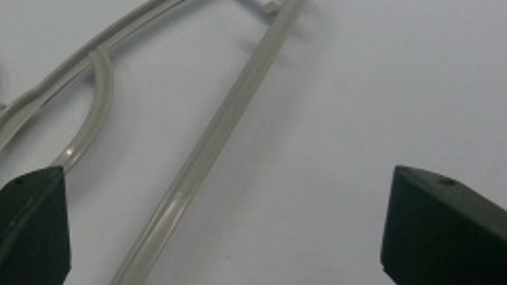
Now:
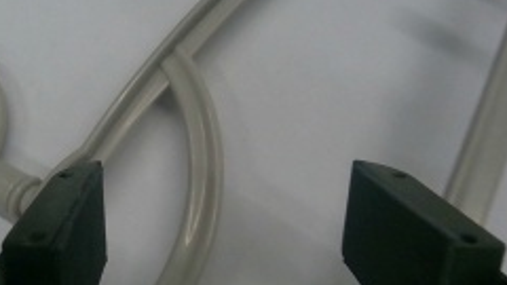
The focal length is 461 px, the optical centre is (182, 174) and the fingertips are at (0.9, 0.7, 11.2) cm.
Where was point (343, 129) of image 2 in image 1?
[194, 92]
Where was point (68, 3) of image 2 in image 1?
[42, 29]
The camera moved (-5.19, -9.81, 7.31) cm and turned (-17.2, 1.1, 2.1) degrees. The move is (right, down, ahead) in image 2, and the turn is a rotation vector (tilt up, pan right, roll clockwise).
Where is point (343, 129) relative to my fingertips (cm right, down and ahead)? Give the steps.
Same point in image 1: (194, 92)
Lens distortion: small
Corrected for the turn = (194, 92) rotated by (17.2, -1.1, -2.1) degrees = (180, -64)
Shift in y = -64 − 129 = -193 px
Pixels from centre = -64 − 174 = -238 px
Depth = (focal length × move down − pixels from centre × move ahead) / shift = (461 × (-9.81) − (-238) × 7.31) / (-193) = (-4522.41 − (-1739.78)) / (-193) = -2782.63 / (-193) = 14.4 cm
Right of the camera = (x − centre x) × depth / focal length = (343 − 182) × 14.4 / 461 = 5.0 cm
Down from the camera = (y − centre y) × depth / focal length = (129 − 174) × 14.4 / 461 = -1.4 cm
Offset = (right, down, depth) − fingertips = (5.0, -1.4, 14.4) − (0.9, 0.7, 11.2) = (4.1, -2.1, 3.2) cm
Between the fingers? no
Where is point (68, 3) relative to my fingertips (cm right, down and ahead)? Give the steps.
Same point in image 1: (42, 29)
Lens distortion: small
Corrected for the turn = (42, 29) rotated by (17.2, -1.1, -2.1) degrees = (0, -140)
Shift in y = -140 − 3 = -143 px
Pixels from centre = -140 − 174 = -314 px
Depth = (focal length × move down − pixels from centre × move ahead) / shift = (461 × (-9.81) − (-314) × 7.31) / (-143) = (-4522.41 − (-2295.34)) / (-143) = -2227.07 / (-143) = 15.6 cm
Right of the camera = (x − centre x) × depth / focal length = (68 − 182) × 15.6 / 461 = -3.9 cm
Down from the camera = (y − centre y) × depth / focal length = (3 − 174) × 15.6 / 461 = -5.8 cm
Offset = (right, down, depth) − fingertips = (-3.9, -5.8, 15.6) − (0.9, 0.7, 11.2) = (-4.8, -6.5, 4.4) cm
Between the fingers? no
